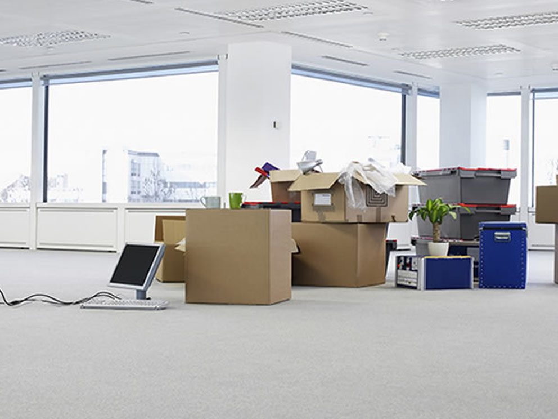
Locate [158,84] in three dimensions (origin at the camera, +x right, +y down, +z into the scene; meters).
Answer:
(-1.49, -1.55, 9.55)

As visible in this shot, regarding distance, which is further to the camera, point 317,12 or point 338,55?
point 338,55

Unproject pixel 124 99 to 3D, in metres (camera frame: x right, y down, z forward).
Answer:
(-1.96, -1.39, 9.77)

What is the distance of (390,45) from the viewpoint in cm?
826

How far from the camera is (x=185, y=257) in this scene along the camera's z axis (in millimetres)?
4348

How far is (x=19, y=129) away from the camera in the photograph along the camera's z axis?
1052 cm

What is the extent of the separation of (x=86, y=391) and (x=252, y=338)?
103cm

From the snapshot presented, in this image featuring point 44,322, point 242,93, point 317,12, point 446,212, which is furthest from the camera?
point 242,93

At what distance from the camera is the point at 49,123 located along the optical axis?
10281mm

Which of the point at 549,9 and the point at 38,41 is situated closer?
the point at 549,9

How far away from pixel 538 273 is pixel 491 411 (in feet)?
15.9

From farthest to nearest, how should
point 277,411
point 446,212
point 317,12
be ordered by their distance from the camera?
1. point 317,12
2. point 446,212
3. point 277,411

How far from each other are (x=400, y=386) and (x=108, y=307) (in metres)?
2.12

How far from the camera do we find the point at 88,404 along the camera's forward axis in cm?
213

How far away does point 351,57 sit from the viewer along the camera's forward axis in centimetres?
894

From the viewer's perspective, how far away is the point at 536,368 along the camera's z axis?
8.68 feet

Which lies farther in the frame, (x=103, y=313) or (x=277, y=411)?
(x=103, y=313)

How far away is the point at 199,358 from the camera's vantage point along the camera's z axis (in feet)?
9.08

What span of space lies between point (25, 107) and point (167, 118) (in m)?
2.31

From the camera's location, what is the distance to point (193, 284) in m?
4.32

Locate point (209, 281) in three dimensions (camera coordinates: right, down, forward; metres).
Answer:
(-0.39, 0.40, 4.29)

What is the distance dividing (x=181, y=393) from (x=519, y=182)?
9359 mm

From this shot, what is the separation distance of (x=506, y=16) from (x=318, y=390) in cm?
552
